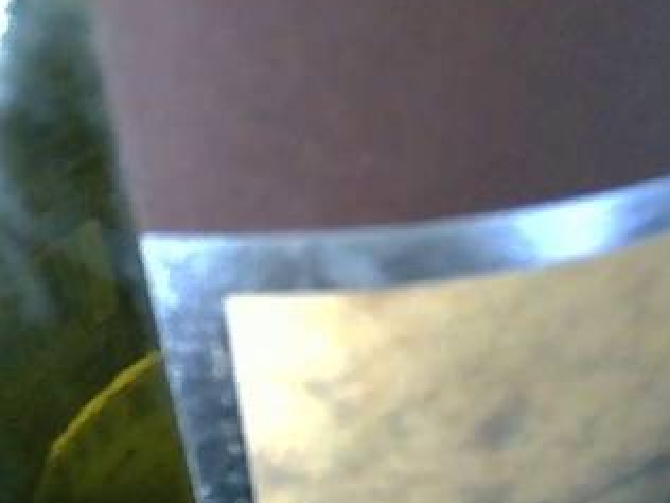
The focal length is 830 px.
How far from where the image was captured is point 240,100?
42 millimetres

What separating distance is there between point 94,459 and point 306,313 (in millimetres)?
21

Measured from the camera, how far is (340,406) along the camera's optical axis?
4.8 centimetres

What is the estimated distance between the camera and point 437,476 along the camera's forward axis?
51 mm

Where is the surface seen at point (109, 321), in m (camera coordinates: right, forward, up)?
(-0.013, 0.049, -0.004)

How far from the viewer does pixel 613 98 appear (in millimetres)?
42

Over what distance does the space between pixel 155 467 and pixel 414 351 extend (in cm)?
1.9

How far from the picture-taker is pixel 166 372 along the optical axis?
49 mm

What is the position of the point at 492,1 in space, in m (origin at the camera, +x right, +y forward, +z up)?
(0.007, 0.040, 0.012)

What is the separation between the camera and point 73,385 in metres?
0.053

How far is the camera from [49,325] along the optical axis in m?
0.051

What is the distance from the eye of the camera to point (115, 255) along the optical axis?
4.7cm

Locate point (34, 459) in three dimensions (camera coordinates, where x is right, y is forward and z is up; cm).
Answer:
(-2.1, 5.8, -1.5)

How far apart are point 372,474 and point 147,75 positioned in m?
0.027

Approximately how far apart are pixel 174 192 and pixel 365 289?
1.1 centimetres

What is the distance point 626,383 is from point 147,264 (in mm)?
30

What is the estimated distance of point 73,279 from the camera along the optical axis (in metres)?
0.049
